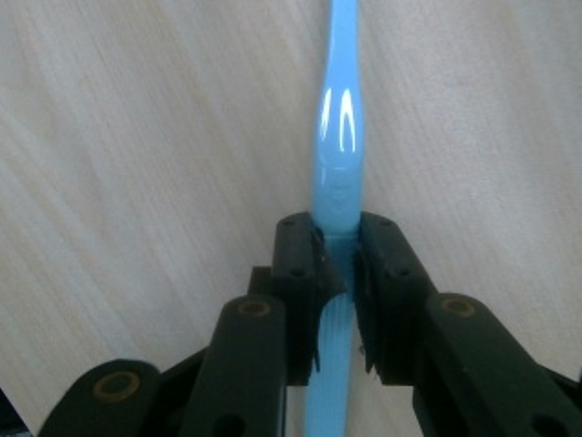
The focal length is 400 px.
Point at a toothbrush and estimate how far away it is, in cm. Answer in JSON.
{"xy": [339, 141], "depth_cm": 9.0}
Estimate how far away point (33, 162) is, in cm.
12.0
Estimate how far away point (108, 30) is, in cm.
10.9
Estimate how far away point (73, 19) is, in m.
0.11
